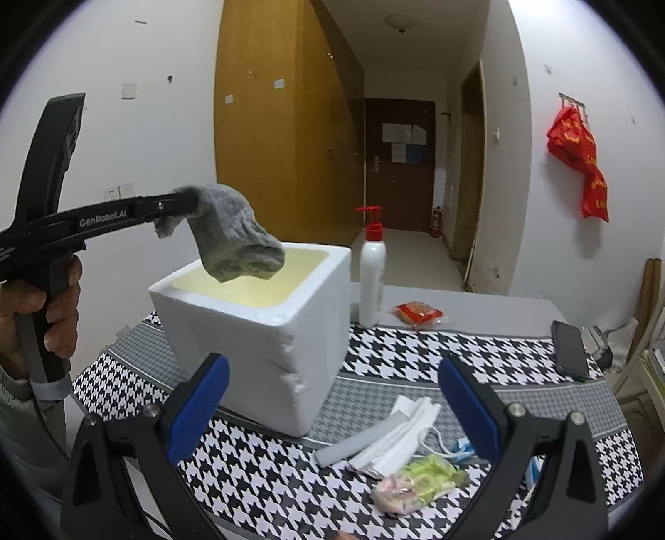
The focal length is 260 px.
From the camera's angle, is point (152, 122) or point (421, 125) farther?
point (421, 125)

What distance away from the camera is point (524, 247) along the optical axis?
1064 mm

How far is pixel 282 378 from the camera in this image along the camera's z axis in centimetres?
19.7

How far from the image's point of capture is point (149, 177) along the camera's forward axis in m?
0.96

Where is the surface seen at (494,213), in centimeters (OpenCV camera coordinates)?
(111.9, -48.2, 146.1)

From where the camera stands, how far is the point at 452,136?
8.488ft

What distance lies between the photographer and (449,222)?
292.4 cm

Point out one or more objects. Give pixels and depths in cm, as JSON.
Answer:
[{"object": "white foam box", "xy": [266, 332], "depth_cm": 17.7}, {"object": "grey sock", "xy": [233, 233], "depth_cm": 21.1}]

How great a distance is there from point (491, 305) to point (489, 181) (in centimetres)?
155.9

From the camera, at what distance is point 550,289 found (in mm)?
1093

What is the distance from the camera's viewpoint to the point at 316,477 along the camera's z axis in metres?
0.20

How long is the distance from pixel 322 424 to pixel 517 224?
55.56 inches

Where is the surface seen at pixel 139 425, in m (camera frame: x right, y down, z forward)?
(-0.061, 0.045, 0.053)

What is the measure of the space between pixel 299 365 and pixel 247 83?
1.67 metres

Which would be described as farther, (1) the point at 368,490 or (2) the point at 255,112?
(2) the point at 255,112

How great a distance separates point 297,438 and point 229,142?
65.20 inches

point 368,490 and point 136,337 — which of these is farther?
point 136,337

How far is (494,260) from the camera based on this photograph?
57.18 inches
